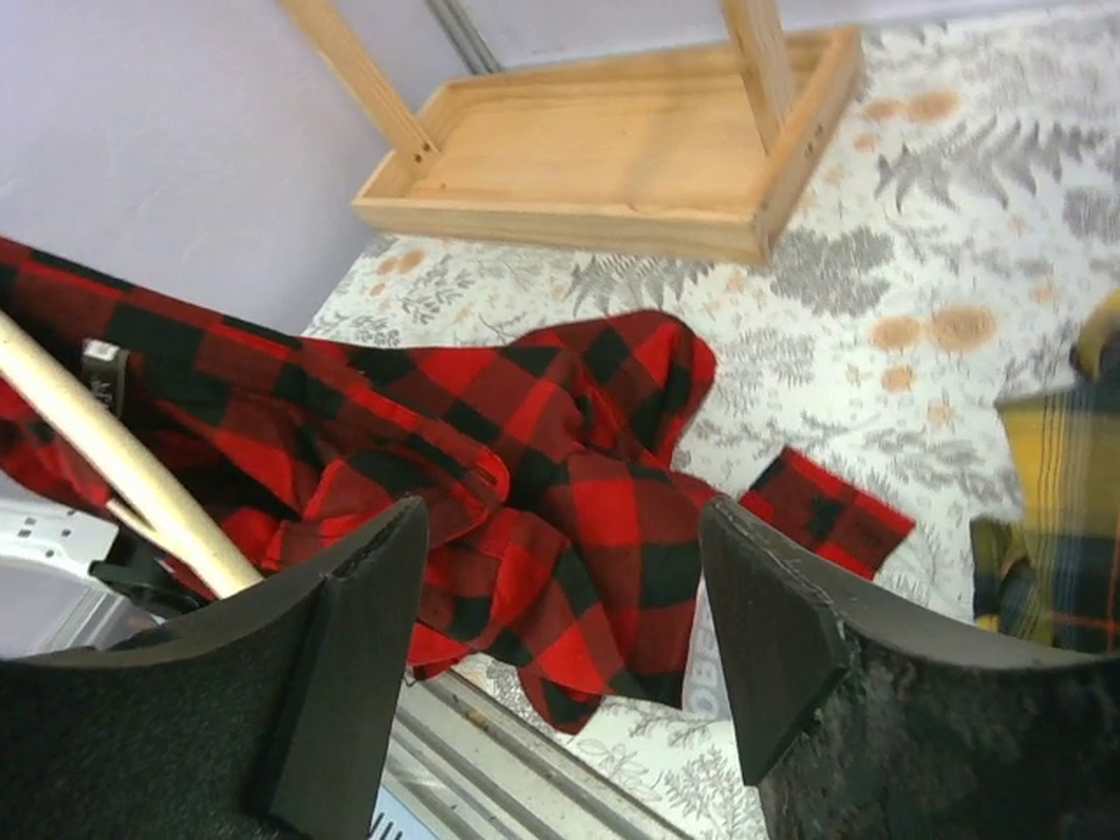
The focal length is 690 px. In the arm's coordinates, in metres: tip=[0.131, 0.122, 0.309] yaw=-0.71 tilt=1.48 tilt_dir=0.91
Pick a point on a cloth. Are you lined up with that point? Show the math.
Cloth: pixel (1047, 567)
Going straight down, the gripper lands at: (834, 736)
Offset right in the image ≈ 0.119 m
Offset up in the image ≈ 0.056 m
Image right, in the arm's axes = (cos(yaw), sin(yaw)) = (cos(-0.71), sin(-0.71)) = (0.758, -0.652)
Image up, in the arm's axes = (-sin(yaw), cos(yaw)) = (0.652, 0.758)
Move = offset right × image right + offset up × image up = 0.119 × (0.758, -0.652) + 0.056 × (0.652, 0.758) = (0.127, -0.035) m
Target = tip + move = (0.131, 0.122) + (0.127, -0.035) = (0.258, 0.087) m
Length of the move = √(0.127² + (-0.035)²) = 0.132 m
Lined up (within 0.02 m)? 0.132 ≥ 0.02, so no
